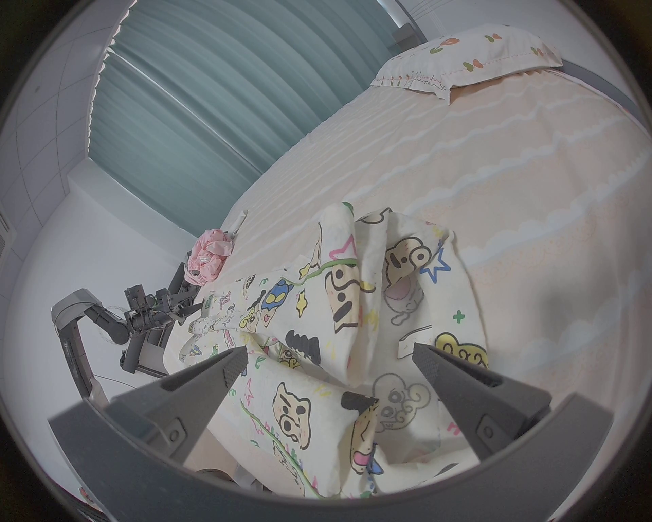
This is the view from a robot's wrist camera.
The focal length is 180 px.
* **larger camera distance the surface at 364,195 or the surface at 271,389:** the surface at 364,195
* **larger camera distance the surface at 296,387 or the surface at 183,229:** the surface at 183,229
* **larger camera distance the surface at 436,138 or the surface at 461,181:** the surface at 436,138
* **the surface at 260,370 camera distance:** 14.0 centimeters
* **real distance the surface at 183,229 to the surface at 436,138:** 307.9 centimeters
